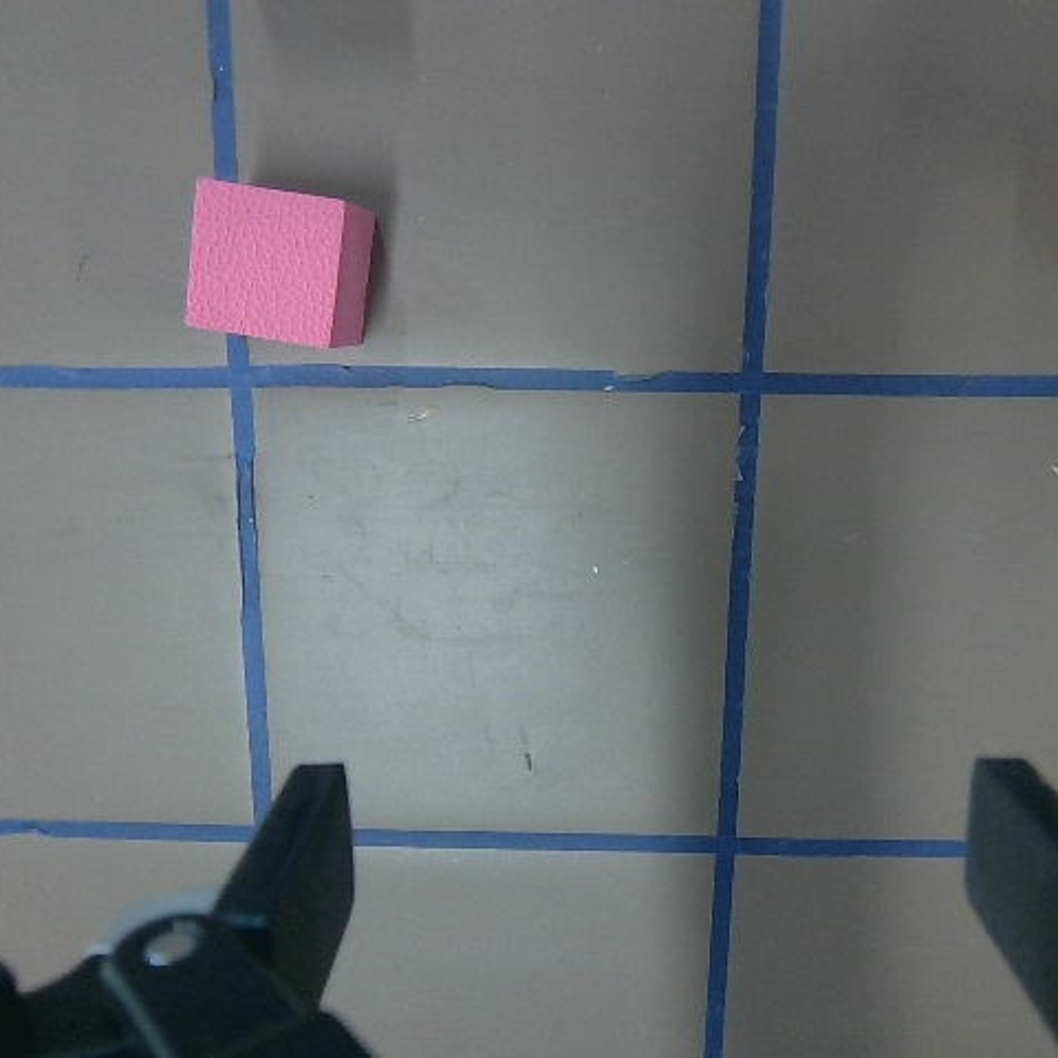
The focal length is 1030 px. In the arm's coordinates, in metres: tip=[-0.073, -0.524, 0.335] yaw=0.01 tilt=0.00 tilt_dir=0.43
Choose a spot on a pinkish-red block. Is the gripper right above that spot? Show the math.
Pinkish-red block: at (281, 258)
Where the gripper would land: (624, 460)
Error right in the picture ≈ -0.139 m
Error up in the picture ≈ 0.093 m
Picture right, in the arm's axes = (cos(yaw), sin(yaw)) = (cos(0.01), sin(0.01)) = (1.000, 0.010)
Picture up, in the arm's axes = (-sin(yaw), cos(yaw)) = (-0.010, 1.000)
Move = error right × picture right + error up × picture up = -0.139 × (1.000, 0.010) + 0.093 × (-0.010, 1.000) = (-0.140, 0.092) m
Target = tip + move = (-0.073, -0.524) + (-0.140, 0.092) = (-0.213, -0.432) m
Distance to move = √((-0.140)² + 0.092²) = 0.168 m
Lined up (within 0.02 m)? 0.168 ≥ 0.02, so no
